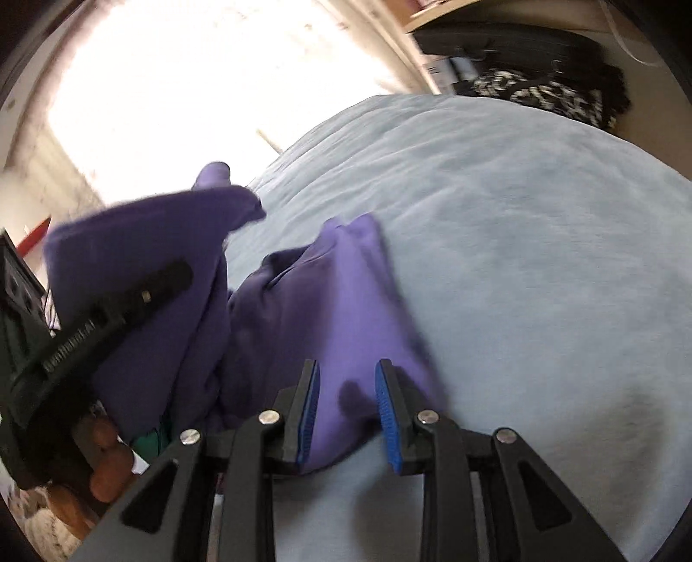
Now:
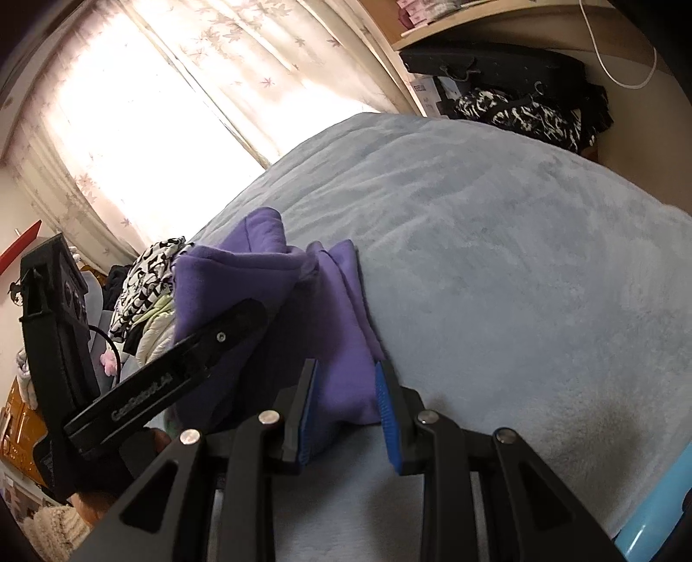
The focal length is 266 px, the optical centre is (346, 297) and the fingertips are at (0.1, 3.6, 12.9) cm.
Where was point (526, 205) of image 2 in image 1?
[563, 174]
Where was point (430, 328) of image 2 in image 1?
[472, 305]
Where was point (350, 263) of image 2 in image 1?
[373, 237]
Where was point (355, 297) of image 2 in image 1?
[382, 274]
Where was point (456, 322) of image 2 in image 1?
[502, 298]
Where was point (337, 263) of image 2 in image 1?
[358, 238]
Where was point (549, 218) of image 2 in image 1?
[590, 187]
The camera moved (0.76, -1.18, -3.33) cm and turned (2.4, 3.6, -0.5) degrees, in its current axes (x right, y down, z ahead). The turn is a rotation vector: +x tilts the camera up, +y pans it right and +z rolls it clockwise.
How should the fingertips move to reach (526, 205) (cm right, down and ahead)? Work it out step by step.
Same point in image 1: (563, 174)
Lens distortion: too large to triangulate
Estimated depth ≈ 21.8 cm
Right of the camera ≈ 18.7 cm
Down from the camera ≈ -9.6 cm
Offset = (right, down, depth) − fingertips = (18.7, -9.6, 21.8) − (0.1, 3.6, 12.9) = (18.6, -13.2, 8.9) cm
Between the fingers? no
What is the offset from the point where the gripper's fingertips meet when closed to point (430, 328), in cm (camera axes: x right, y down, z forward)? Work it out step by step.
Same point in image 1: (472, 305)
Lens distortion: too large to triangulate
Estimated depth ≈ 20.6 cm
Right of the camera ≈ 6.7 cm
Down from the camera ≈ 2.5 cm
Offset = (right, down, depth) − fingertips = (6.7, 2.5, 20.6) − (0.1, 3.6, 12.9) = (6.6, -1.1, 7.7) cm
Between the fingers? no
